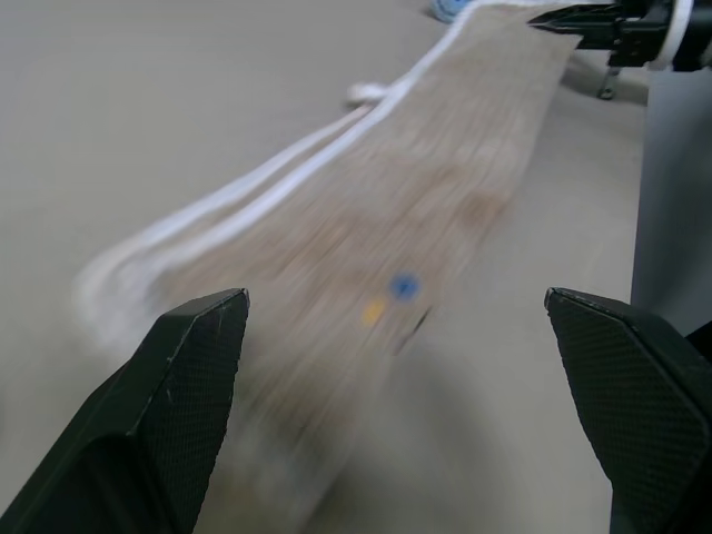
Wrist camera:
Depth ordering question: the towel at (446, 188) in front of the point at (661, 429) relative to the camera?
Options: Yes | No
No
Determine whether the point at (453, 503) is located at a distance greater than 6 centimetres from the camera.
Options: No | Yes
Yes
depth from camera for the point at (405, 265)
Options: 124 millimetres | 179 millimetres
179 millimetres
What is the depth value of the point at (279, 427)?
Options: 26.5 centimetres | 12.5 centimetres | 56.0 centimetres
12.5 centimetres
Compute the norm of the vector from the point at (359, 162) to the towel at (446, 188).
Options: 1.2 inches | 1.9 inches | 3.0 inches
1.9 inches
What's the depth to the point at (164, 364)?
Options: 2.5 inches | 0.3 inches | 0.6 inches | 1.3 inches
2.5 inches
